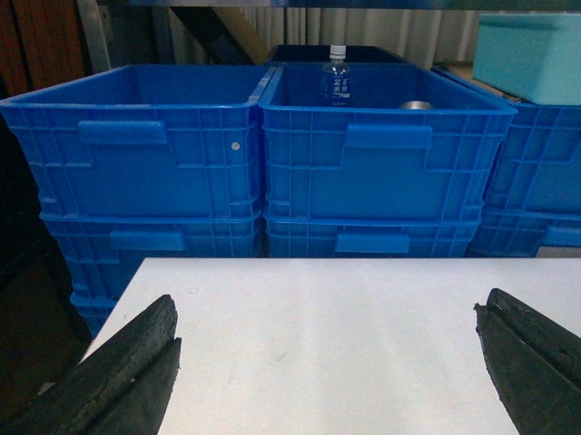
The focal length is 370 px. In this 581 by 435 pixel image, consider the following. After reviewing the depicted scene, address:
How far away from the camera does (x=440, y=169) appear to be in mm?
485

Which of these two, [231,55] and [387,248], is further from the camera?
[231,55]

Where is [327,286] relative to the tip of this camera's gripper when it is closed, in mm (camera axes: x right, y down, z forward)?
(28, 57, 383)

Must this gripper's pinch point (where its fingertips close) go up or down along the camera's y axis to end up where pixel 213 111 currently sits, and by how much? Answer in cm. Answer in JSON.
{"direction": "up", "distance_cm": 16.1}

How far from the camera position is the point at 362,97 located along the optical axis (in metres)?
0.838

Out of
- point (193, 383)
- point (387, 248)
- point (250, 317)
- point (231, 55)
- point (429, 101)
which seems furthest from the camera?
point (231, 55)

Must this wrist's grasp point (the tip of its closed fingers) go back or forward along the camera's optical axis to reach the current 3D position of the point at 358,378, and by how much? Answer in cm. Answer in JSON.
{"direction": "forward", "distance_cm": 26.3}

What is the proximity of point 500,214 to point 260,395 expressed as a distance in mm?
438

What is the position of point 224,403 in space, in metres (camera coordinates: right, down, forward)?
(-0.068, 0.164, 0.337)

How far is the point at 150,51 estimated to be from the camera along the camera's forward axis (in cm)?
102.6

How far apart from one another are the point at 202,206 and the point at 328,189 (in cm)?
17.3

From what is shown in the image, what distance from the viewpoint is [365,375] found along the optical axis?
1.203 ft

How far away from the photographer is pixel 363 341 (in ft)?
1.332

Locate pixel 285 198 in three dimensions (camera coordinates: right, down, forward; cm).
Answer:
(-1.9, -3.9, 51.1)

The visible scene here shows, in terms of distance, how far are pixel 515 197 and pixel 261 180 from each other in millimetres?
376

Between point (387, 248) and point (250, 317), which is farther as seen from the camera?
point (387, 248)

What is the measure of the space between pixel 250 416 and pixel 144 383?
278mm

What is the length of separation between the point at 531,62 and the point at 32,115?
2.065 ft

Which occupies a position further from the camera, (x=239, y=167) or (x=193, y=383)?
(x=239, y=167)

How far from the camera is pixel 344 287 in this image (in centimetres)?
48.2

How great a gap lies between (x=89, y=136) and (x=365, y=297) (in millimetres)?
394

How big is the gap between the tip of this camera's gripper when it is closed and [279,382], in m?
0.290

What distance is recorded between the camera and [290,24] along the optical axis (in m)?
1.743

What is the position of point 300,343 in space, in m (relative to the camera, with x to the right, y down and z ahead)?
(0.002, 0.129, 0.402)

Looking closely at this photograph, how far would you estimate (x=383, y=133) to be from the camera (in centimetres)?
44.4

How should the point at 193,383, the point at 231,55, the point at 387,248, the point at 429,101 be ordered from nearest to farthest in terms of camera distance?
the point at 193,383, the point at 387,248, the point at 429,101, the point at 231,55

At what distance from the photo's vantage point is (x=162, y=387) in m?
0.093
